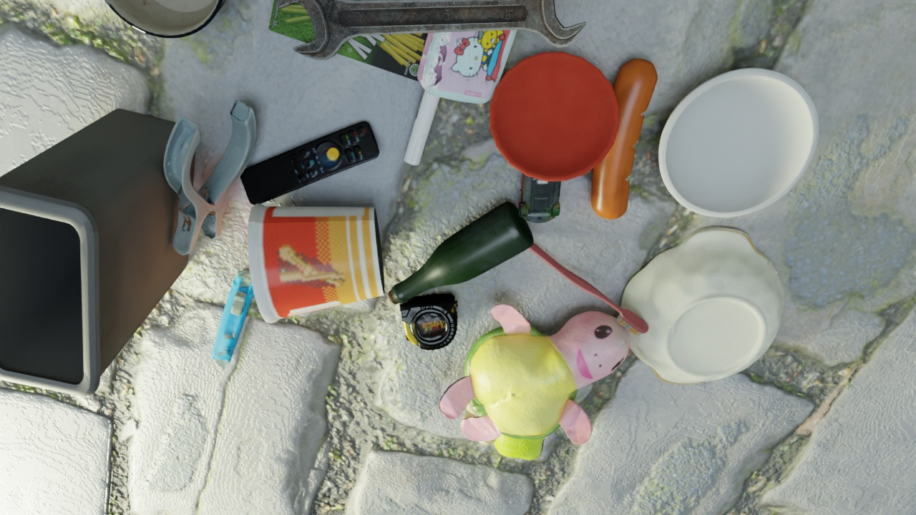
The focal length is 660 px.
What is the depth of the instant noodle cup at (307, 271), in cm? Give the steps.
Opposite edges: (248, 261), (382, 262)
Physical span ≈ 14.1 cm
Span in the image = √((382 - 248)² + (262 - 261)²) = 134 px
Distance from the camera = focal length · physical span / span in the image = 660 · 14.1 / 134 = 69.4 cm
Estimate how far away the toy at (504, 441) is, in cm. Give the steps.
Opposite edges: (465, 414), (541, 452)
Physical span ≈ 10.9 cm
Span in the image = √((541 - 465)² + (452 - 414)²) = 85 px
Distance from the camera = focal length · physical span / span in the image = 660 · 10.9 / 85 = 84.6 cm
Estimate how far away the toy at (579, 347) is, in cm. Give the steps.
Opposite edges: (439, 407), (628, 333)
Physical span ≈ 23.9 cm
Span in the image = √((628 - 439)² + (407 - 333)²) = 203 px
Distance from the camera = focal length · physical span / span in the image = 660 · 23.9 / 203 = 77.7 cm
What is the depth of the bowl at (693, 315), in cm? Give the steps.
Opposite edges: (620, 303), (784, 302)
Physical span ≈ 18.6 cm
Span in the image = √((784 - 620)² + (303 - 302)²) = 164 px
Distance from the camera = focal length · physical span / span in the image = 660 · 18.6 / 164 = 74.9 cm
